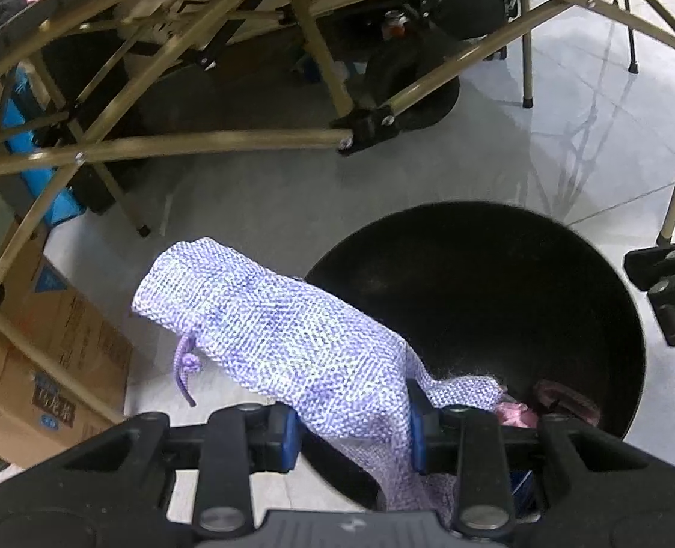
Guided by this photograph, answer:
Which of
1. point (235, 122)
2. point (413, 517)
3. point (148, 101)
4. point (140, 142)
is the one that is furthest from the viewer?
point (148, 101)

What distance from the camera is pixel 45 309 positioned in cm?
47.6

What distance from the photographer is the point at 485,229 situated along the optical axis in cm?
31.2

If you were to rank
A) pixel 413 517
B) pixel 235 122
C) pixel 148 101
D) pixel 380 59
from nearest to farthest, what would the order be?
pixel 413 517 < pixel 380 59 < pixel 235 122 < pixel 148 101

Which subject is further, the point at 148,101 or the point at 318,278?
the point at 148,101

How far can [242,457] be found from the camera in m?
0.08

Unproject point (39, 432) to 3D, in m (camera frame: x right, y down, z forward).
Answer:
(-0.348, 0.182, 0.414)

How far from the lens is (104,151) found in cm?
27.8

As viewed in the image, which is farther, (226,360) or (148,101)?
(148,101)

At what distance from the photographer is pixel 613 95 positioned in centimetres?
78.7

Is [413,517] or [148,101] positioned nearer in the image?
[413,517]

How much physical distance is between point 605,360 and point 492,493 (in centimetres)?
24.6

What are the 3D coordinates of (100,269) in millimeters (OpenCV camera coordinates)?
(-477, -10, 817)

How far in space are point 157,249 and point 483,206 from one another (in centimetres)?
67.1

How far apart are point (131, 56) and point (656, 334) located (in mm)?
932

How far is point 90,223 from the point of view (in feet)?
3.08

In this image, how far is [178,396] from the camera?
58.8 centimetres

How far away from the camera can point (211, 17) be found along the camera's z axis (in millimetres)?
243

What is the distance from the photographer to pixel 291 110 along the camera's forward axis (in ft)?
3.29

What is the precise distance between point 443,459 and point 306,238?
2.095ft

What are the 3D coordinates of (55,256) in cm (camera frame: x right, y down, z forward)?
(-65.8, -4.1, 90.0)

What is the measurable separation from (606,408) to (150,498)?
0.27m

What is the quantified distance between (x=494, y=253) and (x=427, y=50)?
542 millimetres
